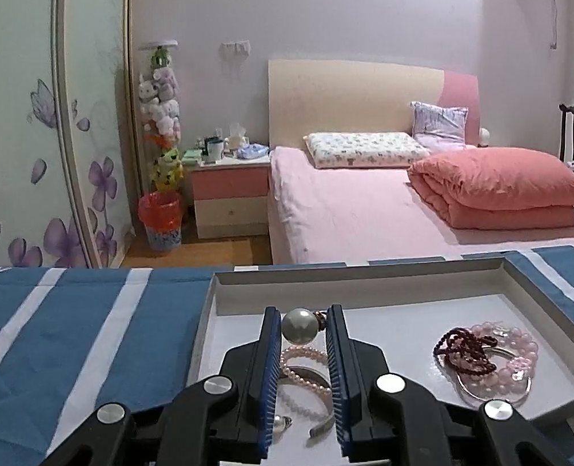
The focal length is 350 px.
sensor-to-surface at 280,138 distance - 2.14 m
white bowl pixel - Not in view
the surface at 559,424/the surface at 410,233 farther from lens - The surface at 410,233
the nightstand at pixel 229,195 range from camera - 1.98 m
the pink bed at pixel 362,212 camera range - 1.32 m
